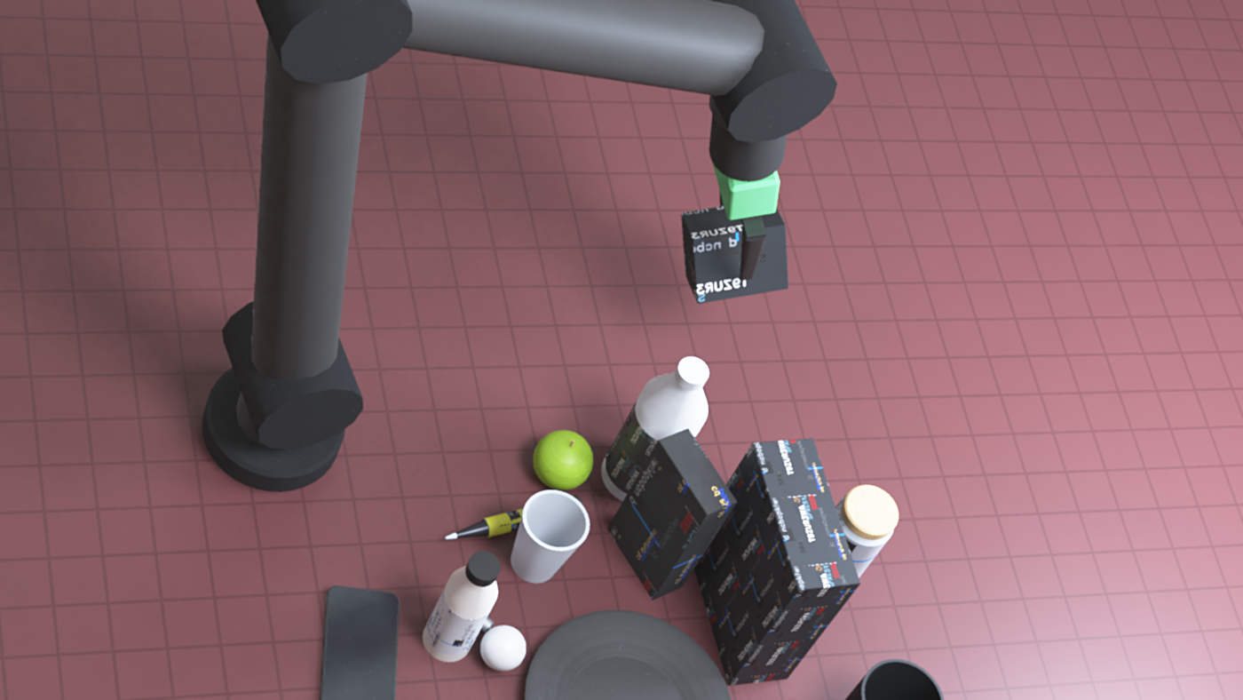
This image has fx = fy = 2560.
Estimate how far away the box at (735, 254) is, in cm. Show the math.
Actual size ≈ 7.8 cm
Endpoints: (733, 219), (738, 296)
Apparent size = √((738 - 733)² + (296 - 219)²) = 77 px
Depth = focal length · actual size / apparent size = 2560 · 7.8 / 77 = 259.3 cm
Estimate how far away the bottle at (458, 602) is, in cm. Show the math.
Actual size ≈ 4.6 cm
Endpoints: (441, 594), (486, 617)
Apparent size = √((486 - 441)² + (617 - 594)²) = 51 px
Depth = focal length · actual size / apparent size = 2560 · 4.6 / 51 = 230.9 cm
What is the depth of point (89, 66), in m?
2.672
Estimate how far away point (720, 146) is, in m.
2.335
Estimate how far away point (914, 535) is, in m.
2.648
